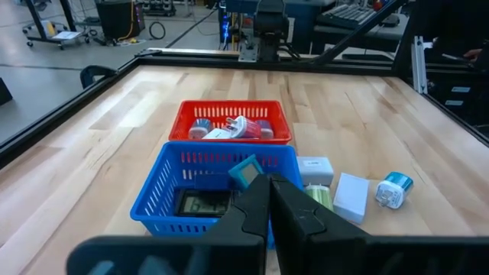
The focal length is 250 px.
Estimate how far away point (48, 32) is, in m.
3.465
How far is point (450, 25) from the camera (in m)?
0.639
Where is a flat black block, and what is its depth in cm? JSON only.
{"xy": [200, 205], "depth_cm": 25.3}
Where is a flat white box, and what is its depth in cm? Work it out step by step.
Location: (351, 194)
Edges: (335, 193), (366, 202)
Apparent size = sqrt((366 - 335)**2 + (202 - 193)**2) = 32 px
Physical size ~ 3.5 cm
Depth = focal length * physical size / apparent size = 250 * 3.5 / 32 = 27.3 cm
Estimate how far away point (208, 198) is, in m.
0.262
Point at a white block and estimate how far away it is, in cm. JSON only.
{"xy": [315, 168], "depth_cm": 31.4}
